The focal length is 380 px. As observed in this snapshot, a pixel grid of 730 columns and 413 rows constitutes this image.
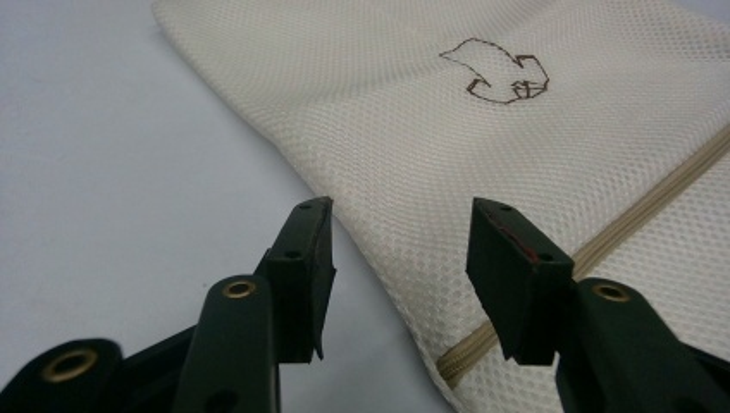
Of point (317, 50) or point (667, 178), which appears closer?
point (667, 178)

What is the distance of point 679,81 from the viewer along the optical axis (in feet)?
0.721

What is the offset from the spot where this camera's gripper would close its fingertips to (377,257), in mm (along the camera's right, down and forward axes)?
(-5, 12, 30)

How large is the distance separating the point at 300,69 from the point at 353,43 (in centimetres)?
4.2

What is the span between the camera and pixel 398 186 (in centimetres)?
17.5

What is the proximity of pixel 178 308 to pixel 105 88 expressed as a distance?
0.532 feet

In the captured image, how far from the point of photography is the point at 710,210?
16.6 cm

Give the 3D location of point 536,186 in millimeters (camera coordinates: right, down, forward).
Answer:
(80, -9, 174)

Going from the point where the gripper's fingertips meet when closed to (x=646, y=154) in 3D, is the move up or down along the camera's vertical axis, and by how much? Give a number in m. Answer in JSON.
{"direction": "up", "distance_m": 0.034}

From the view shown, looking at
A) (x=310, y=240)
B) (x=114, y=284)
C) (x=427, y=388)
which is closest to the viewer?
(x=310, y=240)

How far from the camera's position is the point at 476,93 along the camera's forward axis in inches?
8.47

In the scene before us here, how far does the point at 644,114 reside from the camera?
0.203 metres

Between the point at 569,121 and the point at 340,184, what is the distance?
0.432 feet

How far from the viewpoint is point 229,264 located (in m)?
0.157

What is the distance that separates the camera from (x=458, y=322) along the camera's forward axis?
11.7cm

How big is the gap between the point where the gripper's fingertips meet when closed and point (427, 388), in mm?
49

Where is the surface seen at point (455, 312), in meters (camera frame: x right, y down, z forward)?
(0.029, 0.034, 0.120)

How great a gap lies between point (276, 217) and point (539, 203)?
12.0cm

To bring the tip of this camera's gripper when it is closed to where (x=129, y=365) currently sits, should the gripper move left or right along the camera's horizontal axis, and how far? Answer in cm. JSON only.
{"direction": "left", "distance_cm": 4.6}

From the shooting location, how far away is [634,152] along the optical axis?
18.4cm

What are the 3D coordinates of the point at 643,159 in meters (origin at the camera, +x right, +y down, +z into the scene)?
(0.135, -0.023, 0.181)

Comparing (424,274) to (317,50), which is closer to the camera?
(424,274)

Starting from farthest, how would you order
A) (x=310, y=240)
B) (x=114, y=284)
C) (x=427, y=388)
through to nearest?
(x=114, y=284), (x=427, y=388), (x=310, y=240)

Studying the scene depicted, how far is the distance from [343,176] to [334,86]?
0.073 m

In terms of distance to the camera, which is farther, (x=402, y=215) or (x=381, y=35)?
(x=381, y=35)

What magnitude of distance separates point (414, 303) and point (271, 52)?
19.3cm

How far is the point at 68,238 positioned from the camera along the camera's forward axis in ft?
0.535
